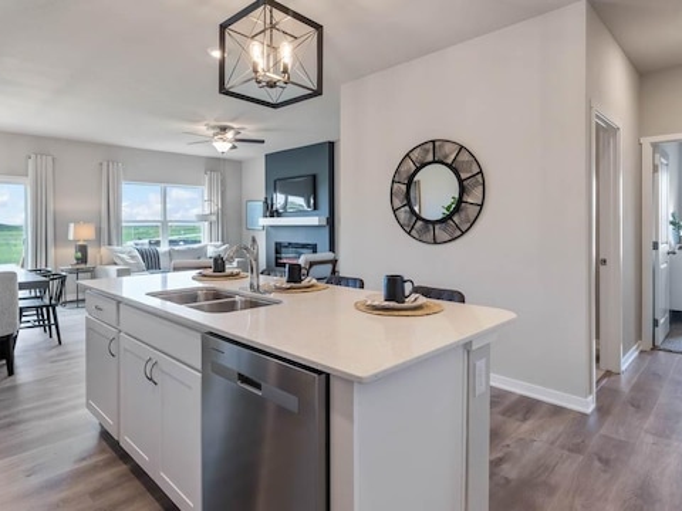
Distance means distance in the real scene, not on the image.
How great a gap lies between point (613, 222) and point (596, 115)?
37.7 inches

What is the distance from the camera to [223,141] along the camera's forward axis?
553 centimetres

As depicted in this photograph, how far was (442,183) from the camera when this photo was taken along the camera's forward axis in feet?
11.5

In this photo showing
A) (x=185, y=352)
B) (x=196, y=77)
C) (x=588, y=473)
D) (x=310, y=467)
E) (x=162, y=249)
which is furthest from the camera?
(x=162, y=249)

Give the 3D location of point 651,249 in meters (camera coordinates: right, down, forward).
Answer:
(2.91, -0.06, 4.23)

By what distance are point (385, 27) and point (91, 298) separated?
8.74 feet

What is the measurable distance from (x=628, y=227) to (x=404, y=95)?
227 cm

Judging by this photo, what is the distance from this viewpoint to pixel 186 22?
295 cm

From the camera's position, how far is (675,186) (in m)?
6.85

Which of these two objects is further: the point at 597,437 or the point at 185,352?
the point at 597,437

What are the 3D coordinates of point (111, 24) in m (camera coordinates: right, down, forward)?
(-1.62, -1.63, 2.96)

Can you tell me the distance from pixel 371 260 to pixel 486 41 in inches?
77.7

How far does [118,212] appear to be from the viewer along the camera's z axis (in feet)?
23.9

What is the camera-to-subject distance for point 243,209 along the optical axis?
9320mm

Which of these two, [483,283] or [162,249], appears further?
[162,249]

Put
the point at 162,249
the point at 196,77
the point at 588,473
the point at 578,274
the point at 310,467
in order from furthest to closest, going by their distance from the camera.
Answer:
the point at 162,249 → the point at 196,77 → the point at 578,274 → the point at 588,473 → the point at 310,467

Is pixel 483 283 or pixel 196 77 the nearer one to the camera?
pixel 483 283

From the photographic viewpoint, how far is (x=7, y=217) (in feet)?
20.6

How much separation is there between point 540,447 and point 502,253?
1328mm

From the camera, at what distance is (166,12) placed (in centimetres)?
280

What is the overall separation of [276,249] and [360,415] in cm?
765

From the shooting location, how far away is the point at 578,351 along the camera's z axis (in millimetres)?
2914

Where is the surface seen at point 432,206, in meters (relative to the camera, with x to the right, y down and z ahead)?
(0.74, -0.40, 3.55)
